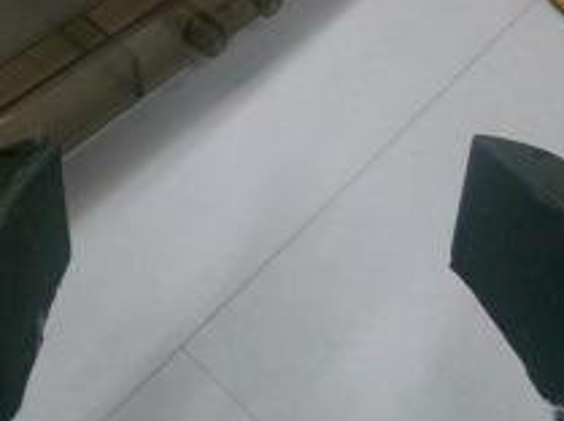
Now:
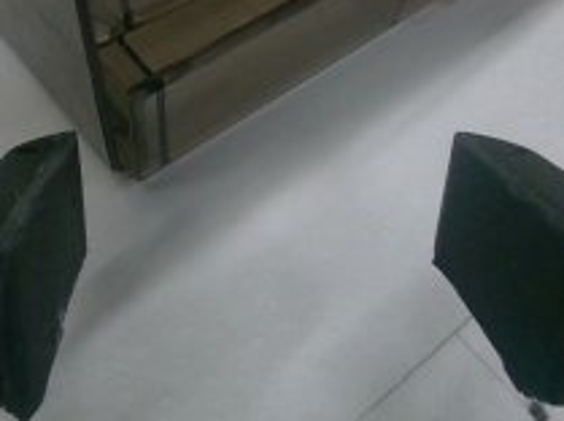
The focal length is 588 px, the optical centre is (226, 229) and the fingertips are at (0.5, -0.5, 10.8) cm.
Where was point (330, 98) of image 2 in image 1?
[90, 163]
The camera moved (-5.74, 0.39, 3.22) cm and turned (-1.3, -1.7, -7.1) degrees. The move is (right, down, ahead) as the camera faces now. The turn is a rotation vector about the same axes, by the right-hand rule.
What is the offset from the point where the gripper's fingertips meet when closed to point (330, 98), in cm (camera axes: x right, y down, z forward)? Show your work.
Match in image 1: (90, 163)
Lens distortion: small
Without the rotation = (90, 163) rotated by (1.3, 1.7, 7.1) degrees = (118, 135)
Parallax in x = 118 − 330 = -212 px
Pixels from centre = 118 − 226 = -108 px
Depth = (focal length × move right − pixels from centre × move ahead) ÷ parallax = (588 × (-5.74) − (-108) × 3.22) ÷ (-212) = (-3375.12 − (-347.76)) ÷ (-212) = -3027.36 ÷ (-212) = 14.3 cm
Right of the camera = (x − centre x) × depth ÷ focal length = (330 − 226) × 14.3 ÷ 588 = 2.5 cm
Down from the camera = (y − centre y) × depth ÷ focal length = (98 − 229) × 14.3 ÷ 588 = -3.2 cm
Offset = (right, down, depth) − fingertips = (2.5, -3.2, 14.3) − (0.5, -0.5, 10.8) = (2.0, -2.7, 3.5) cm
Between the fingers? no
